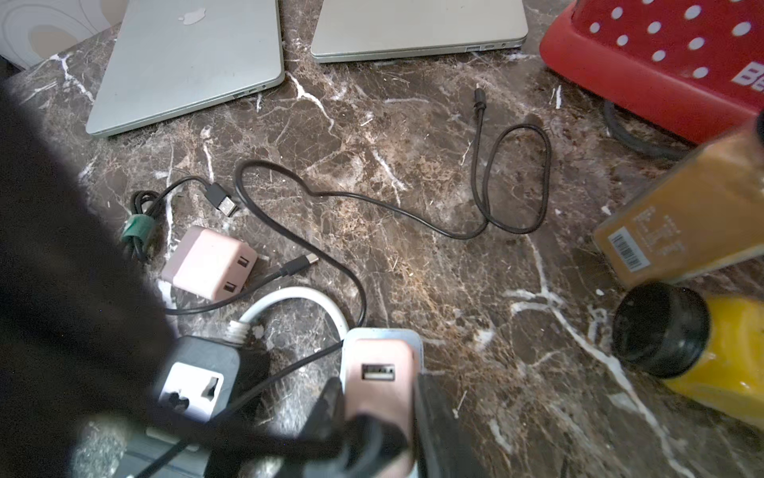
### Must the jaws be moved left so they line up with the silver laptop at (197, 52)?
Yes.

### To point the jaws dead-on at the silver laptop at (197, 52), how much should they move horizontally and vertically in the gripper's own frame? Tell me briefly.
You'd move 21.1 cm to the left and 12.7 cm up.

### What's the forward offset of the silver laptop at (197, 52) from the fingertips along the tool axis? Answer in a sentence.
The approach-axis offset between the TCP and the silver laptop at (197, 52) is 29.5 cm.

